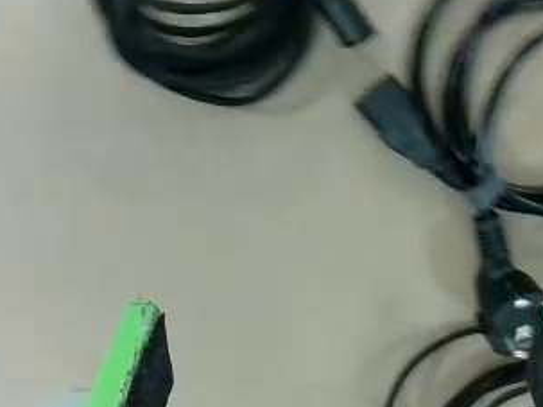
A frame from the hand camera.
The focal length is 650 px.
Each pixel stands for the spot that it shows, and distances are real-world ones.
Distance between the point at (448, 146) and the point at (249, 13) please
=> 4.4 in
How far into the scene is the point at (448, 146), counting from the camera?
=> 11.8 in
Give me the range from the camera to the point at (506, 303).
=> 11.1 in
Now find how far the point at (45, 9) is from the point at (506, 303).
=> 10.3 in
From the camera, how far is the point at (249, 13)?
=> 10.8 in
